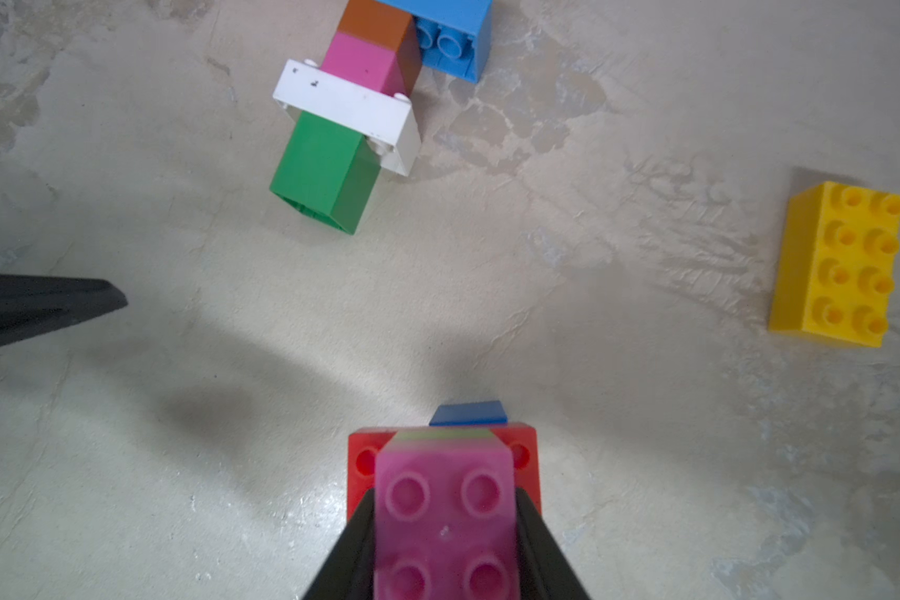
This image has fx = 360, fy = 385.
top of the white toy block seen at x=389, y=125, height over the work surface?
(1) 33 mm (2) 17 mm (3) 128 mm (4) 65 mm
(1) 33 mm
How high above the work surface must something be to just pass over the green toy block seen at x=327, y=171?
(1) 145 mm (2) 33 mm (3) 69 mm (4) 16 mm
(2) 33 mm
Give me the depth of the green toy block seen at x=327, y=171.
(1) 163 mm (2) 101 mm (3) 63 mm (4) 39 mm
(1) 163 mm
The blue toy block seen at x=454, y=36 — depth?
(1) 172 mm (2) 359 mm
(1) 172 mm
